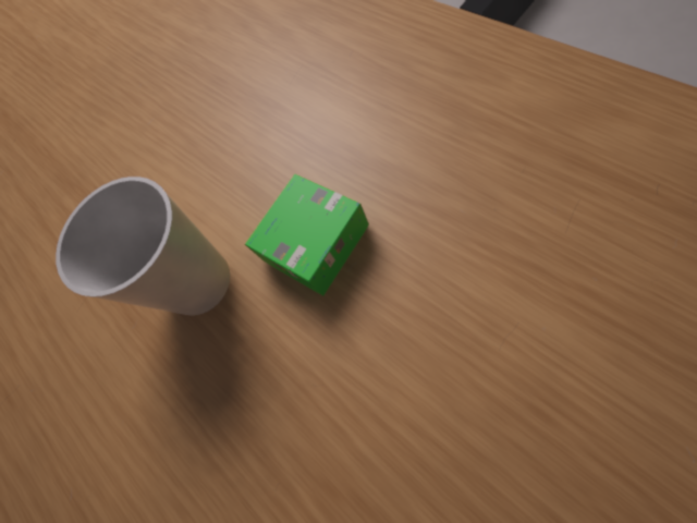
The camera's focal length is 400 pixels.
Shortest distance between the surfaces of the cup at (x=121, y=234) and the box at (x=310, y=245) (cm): 2.7 cm
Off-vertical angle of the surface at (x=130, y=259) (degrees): 8 deg
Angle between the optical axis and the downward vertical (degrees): 26 deg
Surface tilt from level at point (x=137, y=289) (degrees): 83 deg
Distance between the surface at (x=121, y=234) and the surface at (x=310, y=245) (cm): 14.8 cm
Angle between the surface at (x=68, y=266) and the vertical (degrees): 8 deg
